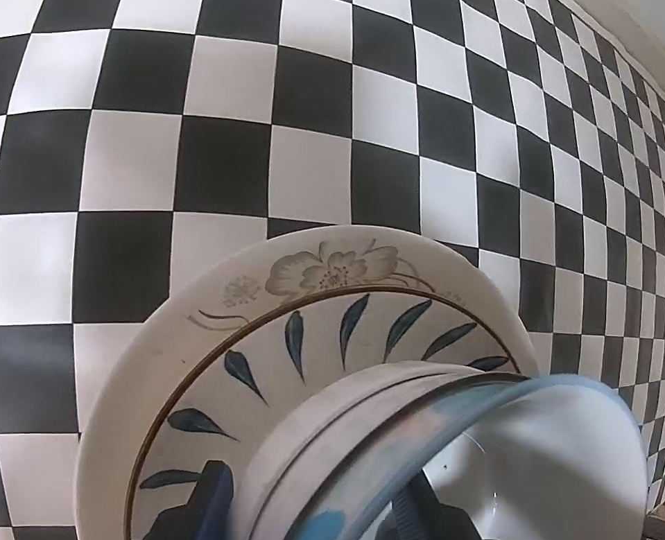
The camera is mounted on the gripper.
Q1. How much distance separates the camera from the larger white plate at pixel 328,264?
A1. 14 cm

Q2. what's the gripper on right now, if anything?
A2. Its dark fingers are on either side of the wall of the stacked bowls.

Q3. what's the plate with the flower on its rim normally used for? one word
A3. Eating

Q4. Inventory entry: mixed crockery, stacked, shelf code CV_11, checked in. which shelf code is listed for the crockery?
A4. The shelf code listed is CV_11.

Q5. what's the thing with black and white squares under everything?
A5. It's a checkered covering that the dishes are sitting on.

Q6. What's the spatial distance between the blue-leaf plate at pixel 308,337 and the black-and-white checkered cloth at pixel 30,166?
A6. 13 cm

